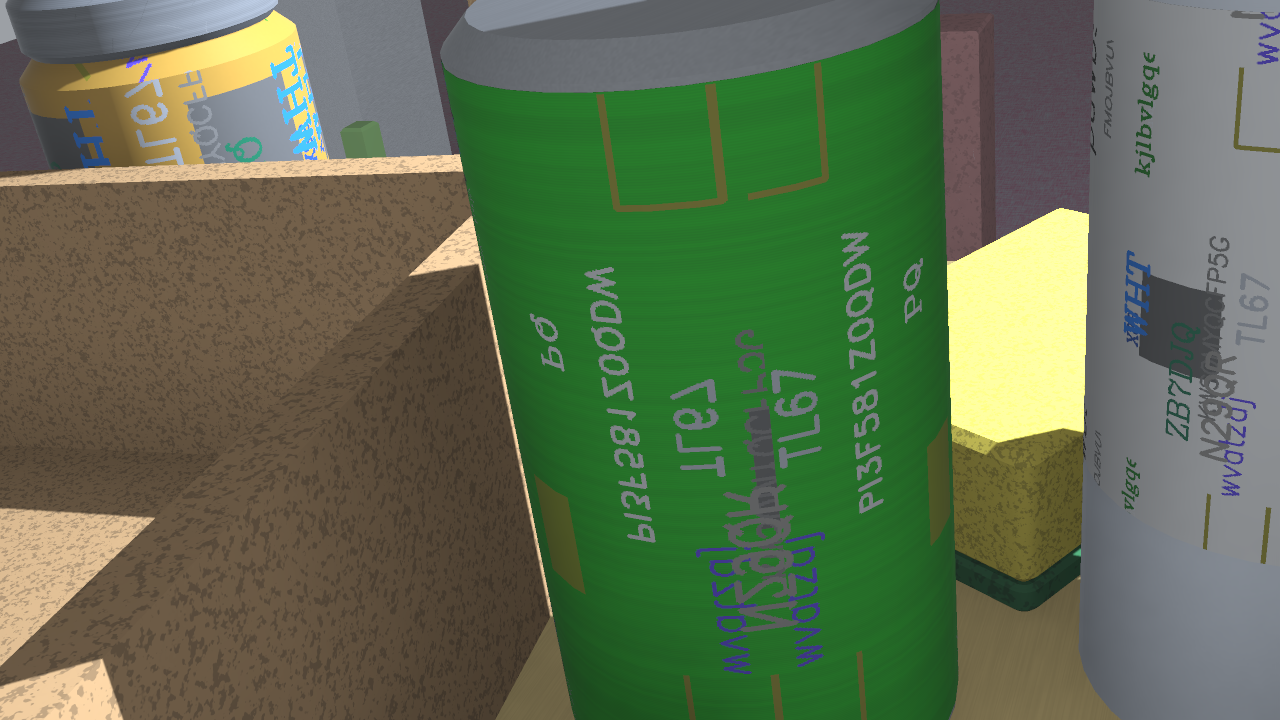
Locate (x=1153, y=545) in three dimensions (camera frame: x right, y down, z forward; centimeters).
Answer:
(7.5, 2.7, 19.0)

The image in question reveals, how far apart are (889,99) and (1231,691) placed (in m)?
0.104

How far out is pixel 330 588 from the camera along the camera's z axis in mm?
177

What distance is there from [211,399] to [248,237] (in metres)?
0.048

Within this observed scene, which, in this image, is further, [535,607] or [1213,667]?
[535,607]

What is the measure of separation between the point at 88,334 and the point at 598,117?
0.215 m

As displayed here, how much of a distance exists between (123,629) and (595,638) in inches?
2.89

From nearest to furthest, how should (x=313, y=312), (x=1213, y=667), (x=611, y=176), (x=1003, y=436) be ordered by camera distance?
1. (x=611, y=176)
2. (x=1213, y=667)
3. (x=1003, y=436)
4. (x=313, y=312)

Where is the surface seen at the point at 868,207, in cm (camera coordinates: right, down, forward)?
(2.8, -1.8, 15.8)

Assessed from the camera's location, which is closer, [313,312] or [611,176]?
[611,176]

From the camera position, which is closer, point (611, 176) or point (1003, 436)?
point (611, 176)

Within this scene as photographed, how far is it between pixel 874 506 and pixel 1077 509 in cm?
7.6

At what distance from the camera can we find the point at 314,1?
189.3 centimetres

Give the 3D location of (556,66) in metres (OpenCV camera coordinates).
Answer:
(-0.010, -0.034, 0.150)

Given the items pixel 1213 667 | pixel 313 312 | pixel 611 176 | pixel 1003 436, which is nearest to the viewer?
pixel 611 176

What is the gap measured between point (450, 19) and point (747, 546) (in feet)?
14.903

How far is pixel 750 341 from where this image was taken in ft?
0.522

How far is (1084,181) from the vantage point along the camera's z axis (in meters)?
2.385

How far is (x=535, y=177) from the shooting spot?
157mm

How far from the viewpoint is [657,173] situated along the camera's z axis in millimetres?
150

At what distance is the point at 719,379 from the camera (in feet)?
0.529

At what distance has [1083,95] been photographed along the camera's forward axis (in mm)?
2834

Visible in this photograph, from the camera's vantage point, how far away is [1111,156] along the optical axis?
6.88 inches
